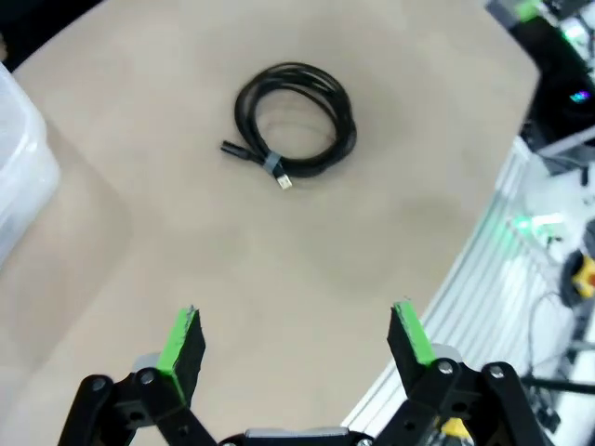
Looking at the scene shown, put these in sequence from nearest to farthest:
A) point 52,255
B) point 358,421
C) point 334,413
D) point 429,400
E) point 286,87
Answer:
point 429,400, point 52,255, point 334,413, point 286,87, point 358,421

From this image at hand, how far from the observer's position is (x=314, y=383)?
331 millimetres

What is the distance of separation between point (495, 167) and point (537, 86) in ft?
4.580

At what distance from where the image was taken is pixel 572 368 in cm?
64.5

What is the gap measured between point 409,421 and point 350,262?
29.4 cm

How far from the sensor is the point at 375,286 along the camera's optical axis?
36.8 centimetres

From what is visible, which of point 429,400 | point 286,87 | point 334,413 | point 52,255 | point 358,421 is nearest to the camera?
point 429,400

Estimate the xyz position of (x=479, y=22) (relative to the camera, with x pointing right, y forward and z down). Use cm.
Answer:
(38.5, 53.9, -43.3)

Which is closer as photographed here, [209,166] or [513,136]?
[209,166]

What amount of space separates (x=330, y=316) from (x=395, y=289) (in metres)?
0.086

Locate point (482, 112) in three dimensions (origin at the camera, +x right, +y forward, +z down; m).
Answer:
(0.306, 0.474, -0.191)

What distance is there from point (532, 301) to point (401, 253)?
0.502 meters

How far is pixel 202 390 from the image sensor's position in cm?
30.1

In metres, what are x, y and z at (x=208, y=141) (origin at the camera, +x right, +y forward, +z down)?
(-0.094, 0.346, -0.093)

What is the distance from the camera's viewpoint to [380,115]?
41.2 cm

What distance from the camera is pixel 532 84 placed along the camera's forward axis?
1.803 ft

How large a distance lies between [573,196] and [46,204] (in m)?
0.876

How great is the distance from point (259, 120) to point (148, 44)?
179 millimetres

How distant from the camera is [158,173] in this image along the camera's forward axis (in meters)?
0.327

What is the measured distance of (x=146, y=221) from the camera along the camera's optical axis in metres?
0.315

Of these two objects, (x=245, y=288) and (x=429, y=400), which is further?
(x=245, y=288)

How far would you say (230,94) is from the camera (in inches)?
14.28

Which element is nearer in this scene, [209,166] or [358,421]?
[209,166]
